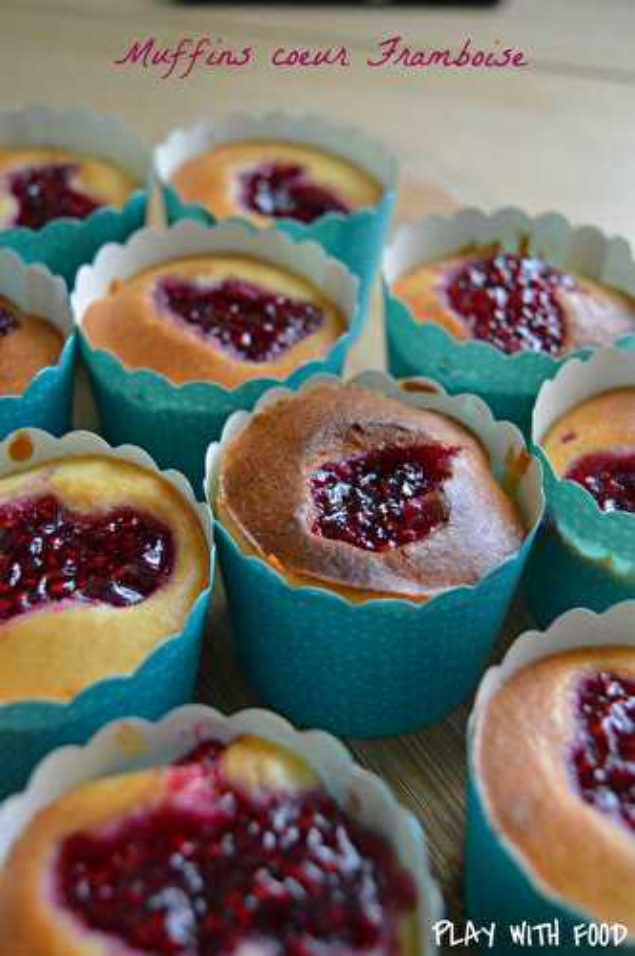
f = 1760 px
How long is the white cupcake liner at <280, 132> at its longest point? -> roughly 2.5 inches
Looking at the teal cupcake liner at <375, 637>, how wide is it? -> roughly 2.8 inches
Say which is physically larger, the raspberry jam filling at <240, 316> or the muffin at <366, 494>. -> the muffin
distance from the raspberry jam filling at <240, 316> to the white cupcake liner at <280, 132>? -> roughly 3.7 inches
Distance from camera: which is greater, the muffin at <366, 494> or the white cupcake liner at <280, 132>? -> the white cupcake liner
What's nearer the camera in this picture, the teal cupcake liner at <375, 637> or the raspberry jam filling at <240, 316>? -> the teal cupcake liner
